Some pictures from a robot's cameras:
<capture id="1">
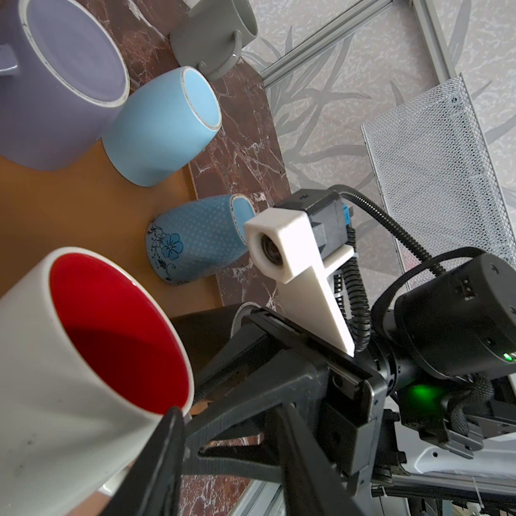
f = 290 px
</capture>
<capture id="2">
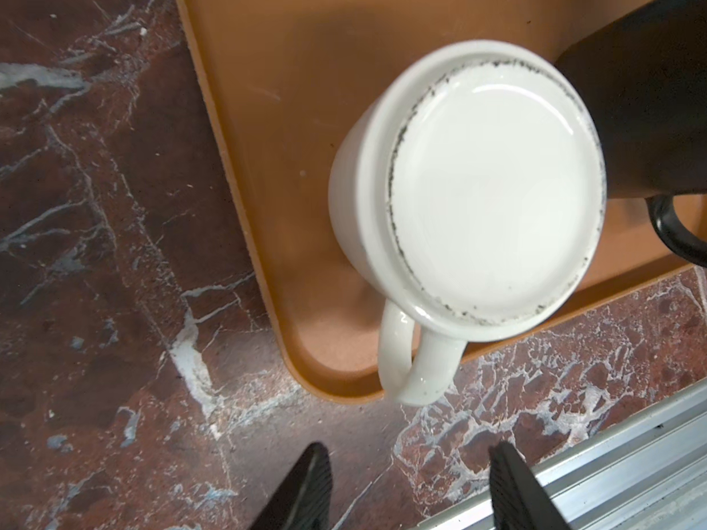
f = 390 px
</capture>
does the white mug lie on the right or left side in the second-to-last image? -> left
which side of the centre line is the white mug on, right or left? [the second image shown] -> right
